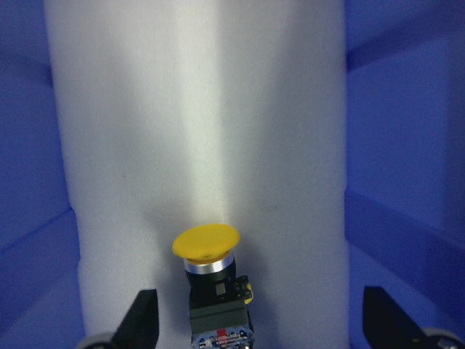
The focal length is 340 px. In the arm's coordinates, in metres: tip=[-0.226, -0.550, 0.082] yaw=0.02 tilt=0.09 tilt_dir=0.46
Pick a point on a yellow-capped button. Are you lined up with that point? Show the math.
Yellow-capped button: pixel (204, 243)
Spot straight below the gripper: (245, 256)
Gap right in the picture ~ -0.026 m
Gap up in the picture ~ 0.017 m
Picture right, in the arm's axes = (cos(yaw), sin(yaw)) = (cos(0.02), sin(0.02)) = (1.000, 0.020)
Picture up, in the arm's axes = (-sin(yaw), cos(yaw)) = (-0.020, 1.000)
Move = gap right * picture right + gap up * picture up = -0.026 * (1.000, 0.020) + 0.017 * (-0.020, 1.000) = (-0.026, 0.016) m
New position = tip + move = (-0.226, -0.550) + (-0.026, 0.016) = (-0.252, -0.534) m
Distance to move = sqrt((-0.026)**2 + 0.016**2) = 0.031 m
Lined up (within 0.02 m)? 0.031 >= 0.02, so no
